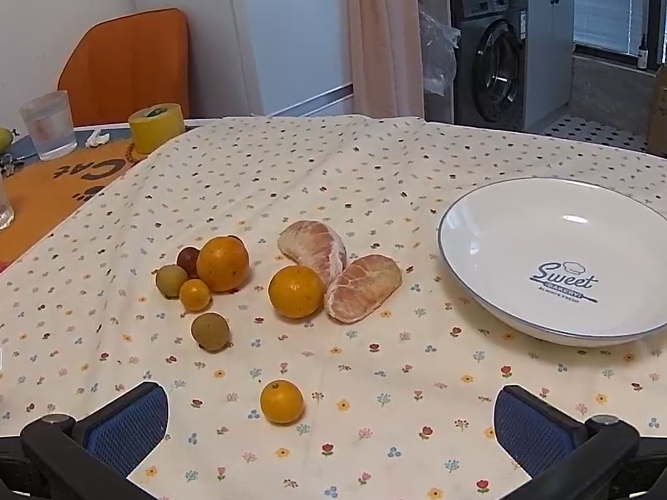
With pixel x increasing to the right, is the image centre's x minus the empty white plate seen at x=656, y=251's x-coordinate positive or negative? Answer: negative
With 12 o'clock as straight ahead, which is closer to the direction of the empty white plate seen at x=656, y=251 for a viewer in front of the camera looking back at it: 3 o'clock or 9 o'clock? Answer: 9 o'clock
